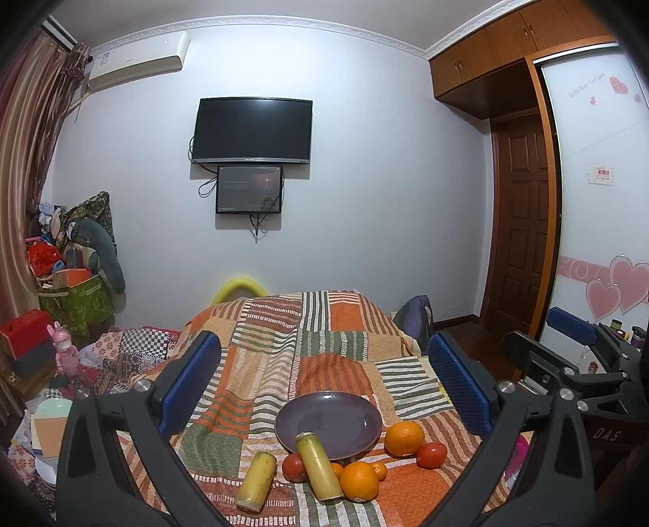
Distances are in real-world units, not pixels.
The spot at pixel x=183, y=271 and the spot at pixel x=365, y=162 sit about 1.39 m from each other.
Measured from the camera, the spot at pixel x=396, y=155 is 1.63 m away.
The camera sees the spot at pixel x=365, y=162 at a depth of 1.57 m.
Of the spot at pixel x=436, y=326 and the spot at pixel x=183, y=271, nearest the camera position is the spot at pixel x=183, y=271.
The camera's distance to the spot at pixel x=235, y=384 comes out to 0.47 m.
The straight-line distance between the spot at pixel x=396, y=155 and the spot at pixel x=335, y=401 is 1.65 m.
